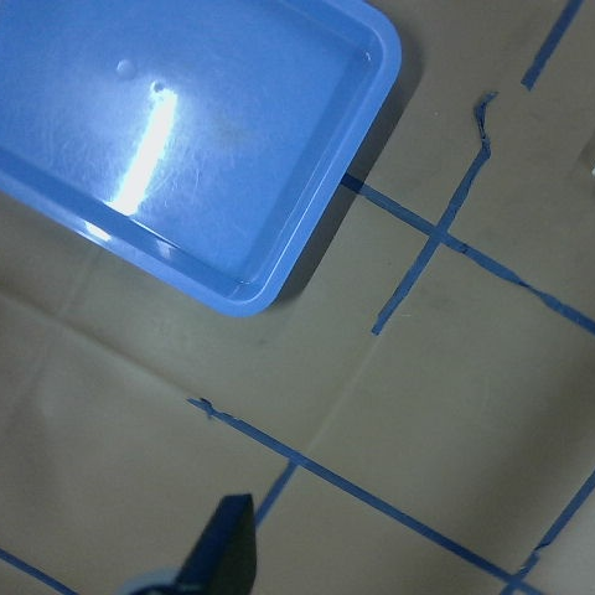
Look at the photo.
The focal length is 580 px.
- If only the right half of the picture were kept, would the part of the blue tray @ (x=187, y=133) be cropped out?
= yes
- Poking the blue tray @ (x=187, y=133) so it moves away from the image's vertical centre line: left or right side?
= right
